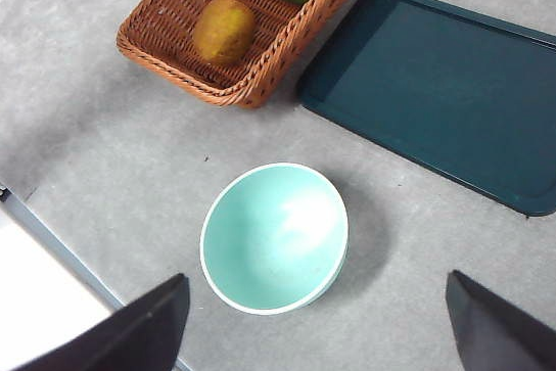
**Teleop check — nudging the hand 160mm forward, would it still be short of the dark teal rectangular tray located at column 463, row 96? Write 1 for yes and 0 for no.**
1

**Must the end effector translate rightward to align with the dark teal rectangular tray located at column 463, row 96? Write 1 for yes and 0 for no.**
1

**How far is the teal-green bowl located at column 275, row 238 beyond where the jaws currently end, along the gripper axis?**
257mm

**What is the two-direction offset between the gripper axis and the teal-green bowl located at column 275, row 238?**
Left by 38mm, then down by 127mm

